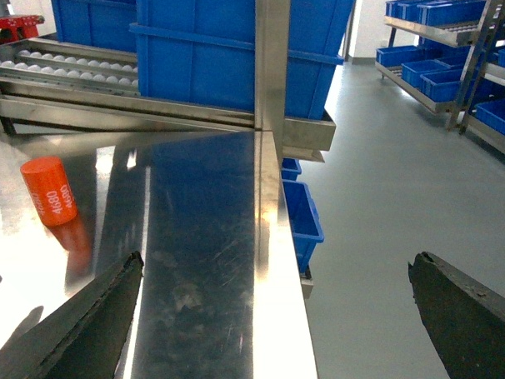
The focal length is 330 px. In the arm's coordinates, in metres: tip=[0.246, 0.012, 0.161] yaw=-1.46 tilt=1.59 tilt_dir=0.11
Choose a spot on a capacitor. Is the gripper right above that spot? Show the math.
Capacitor: pixel (48, 191)
Going straight down, the gripper lands: below the picture
Gap right in the picture: about -0.261 m
Gap up in the picture: about 0.283 m
Picture right, in the arm's axes = (cos(yaw), sin(yaw)) = (cos(-1.46), sin(-1.46)) = (0.111, -0.994)
Picture up, in the arm's axes = (-sin(yaw), cos(yaw)) = (0.994, 0.111)
Move = gap right * picture right + gap up * picture up = -0.261 * (0.111, -0.994) + 0.283 * (0.994, 0.111) = (0.252, 0.291) m
Target = tip + move = (0.246, 0.012) + (0.252, 0.291) = (0.498, 0.303) m
Distance to move = sqrt(0.252^2 + 0.291^2) = 0.385 m
Lined up (within 0.02 m)? 0.385 >= 0.02, so no
